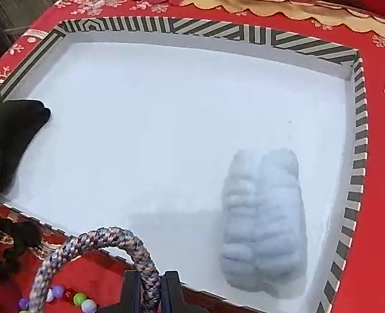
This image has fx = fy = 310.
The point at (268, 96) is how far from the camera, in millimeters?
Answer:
262 mm
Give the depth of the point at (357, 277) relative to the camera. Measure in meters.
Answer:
0.172 m
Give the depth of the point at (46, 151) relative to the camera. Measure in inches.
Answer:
10.2 in
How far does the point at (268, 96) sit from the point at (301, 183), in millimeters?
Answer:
86 mm
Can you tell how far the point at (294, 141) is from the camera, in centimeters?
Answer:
23.3 cm
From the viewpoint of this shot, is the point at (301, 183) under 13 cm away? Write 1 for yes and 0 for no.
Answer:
0
